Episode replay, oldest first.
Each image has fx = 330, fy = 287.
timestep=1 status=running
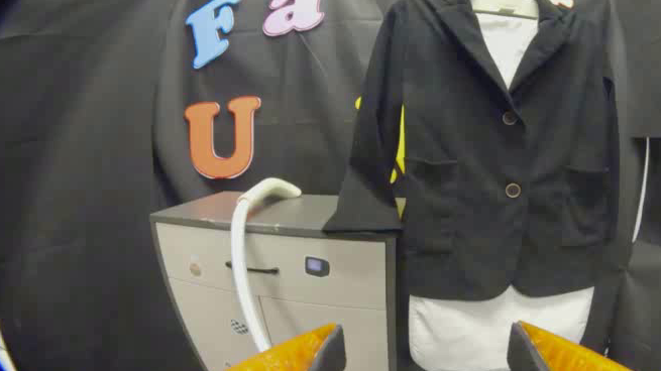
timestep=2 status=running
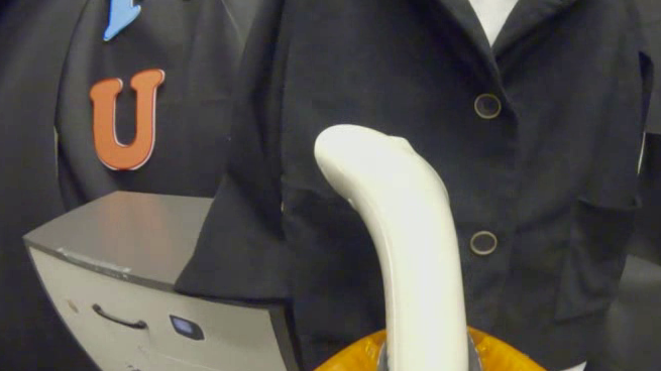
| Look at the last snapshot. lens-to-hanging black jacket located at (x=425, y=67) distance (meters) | 0.237 |
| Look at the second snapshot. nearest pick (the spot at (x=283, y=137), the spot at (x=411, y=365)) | spot at (x=411, y=365) |
